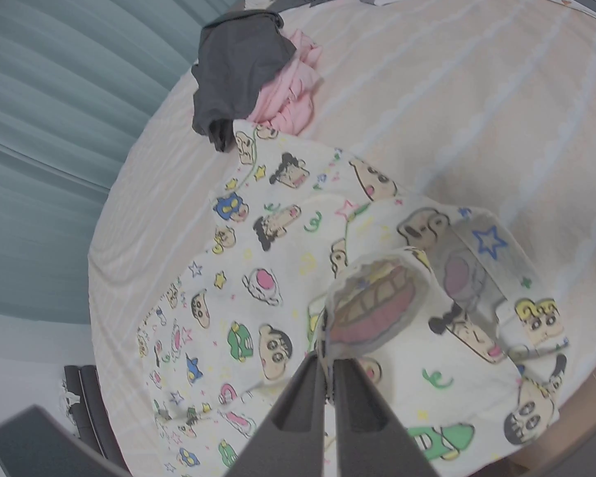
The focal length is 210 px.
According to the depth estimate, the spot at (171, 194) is 43.4 cm from the camera.
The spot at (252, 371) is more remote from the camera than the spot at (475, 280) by 8.2 cm.
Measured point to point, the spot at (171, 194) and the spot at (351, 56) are 43.8 cm apart.
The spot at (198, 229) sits 33.4 cm from the camera.
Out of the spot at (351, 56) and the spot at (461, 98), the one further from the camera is the spot at (351, 56).
